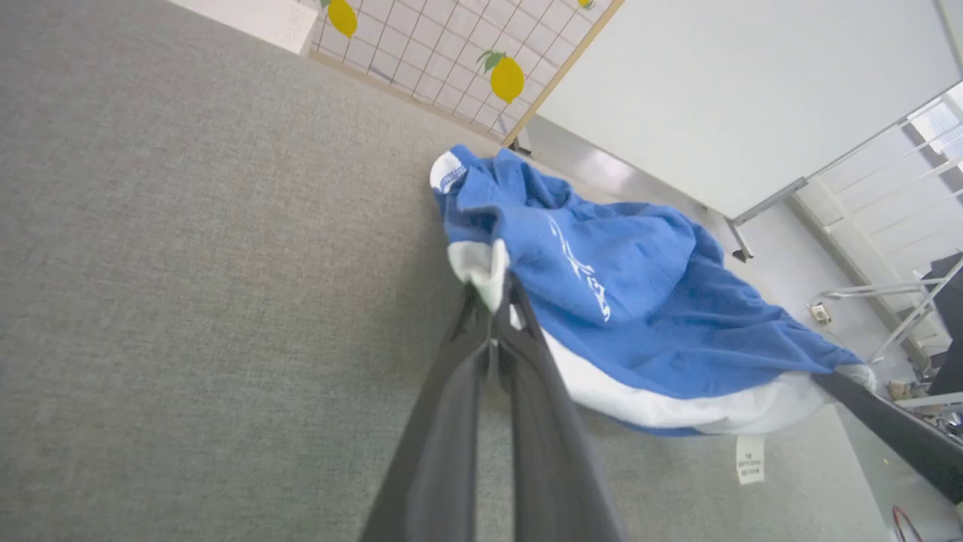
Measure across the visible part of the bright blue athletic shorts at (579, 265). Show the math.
Actual size ≈ 25.5 cm
Edges: (443, 153), (778, 429)
Size in pixels = √((778 − 443)² + (429 − 153)²) = 434 px
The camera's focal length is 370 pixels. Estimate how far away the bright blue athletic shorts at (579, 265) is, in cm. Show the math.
Distance = focal length × actual size / size in pixels = 370 × 25.5 / 434 = 21.7 cm
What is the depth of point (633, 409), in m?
0.15
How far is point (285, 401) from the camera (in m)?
0.14
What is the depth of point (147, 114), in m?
0.17
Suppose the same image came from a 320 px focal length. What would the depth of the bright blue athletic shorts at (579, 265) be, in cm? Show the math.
Distance = focal length × actual size / size in pixels = 320 × 25.5 / 434 = 18.8 cm
